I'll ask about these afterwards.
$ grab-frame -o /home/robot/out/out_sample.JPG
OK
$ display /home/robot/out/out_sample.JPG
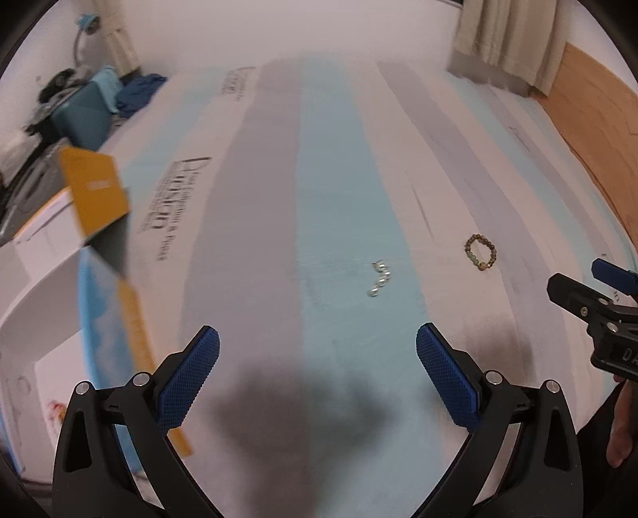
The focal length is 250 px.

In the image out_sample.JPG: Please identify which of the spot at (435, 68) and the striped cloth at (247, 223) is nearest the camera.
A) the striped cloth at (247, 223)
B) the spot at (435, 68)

A) the striped cloth at (247, 223)

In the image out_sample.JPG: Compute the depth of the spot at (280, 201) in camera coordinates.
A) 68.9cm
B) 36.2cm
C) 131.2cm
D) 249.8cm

B) 36.2cm

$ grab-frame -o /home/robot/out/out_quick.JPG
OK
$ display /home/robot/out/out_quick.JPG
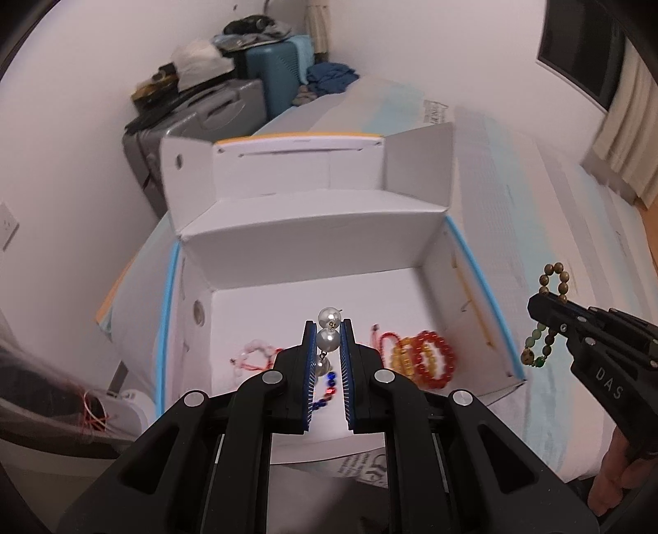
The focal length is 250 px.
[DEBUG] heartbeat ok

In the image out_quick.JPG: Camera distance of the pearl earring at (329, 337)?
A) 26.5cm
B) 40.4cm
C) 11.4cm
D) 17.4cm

C) 11.4cm

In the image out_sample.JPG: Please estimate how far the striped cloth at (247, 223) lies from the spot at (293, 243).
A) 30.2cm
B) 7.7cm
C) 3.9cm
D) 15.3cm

B) 7.7cm

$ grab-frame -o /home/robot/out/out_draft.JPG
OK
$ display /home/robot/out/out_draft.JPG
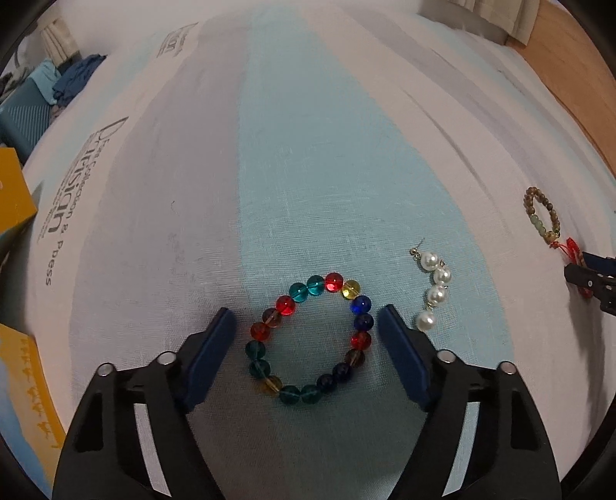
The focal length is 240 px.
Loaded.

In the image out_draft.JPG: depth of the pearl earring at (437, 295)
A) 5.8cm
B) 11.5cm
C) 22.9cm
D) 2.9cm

B) 11.5cm

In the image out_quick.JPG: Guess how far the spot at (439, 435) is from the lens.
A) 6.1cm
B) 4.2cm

A) 6.1cm

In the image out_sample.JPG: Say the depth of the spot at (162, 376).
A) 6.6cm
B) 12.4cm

A) 6.6cm

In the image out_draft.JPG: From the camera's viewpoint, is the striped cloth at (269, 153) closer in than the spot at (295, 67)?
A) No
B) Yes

B) Yes

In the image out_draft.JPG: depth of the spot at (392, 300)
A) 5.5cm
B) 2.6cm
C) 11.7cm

C) 11.7cm

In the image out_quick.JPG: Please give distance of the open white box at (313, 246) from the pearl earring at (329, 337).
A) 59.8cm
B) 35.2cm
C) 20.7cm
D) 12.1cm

C) 20.7cm

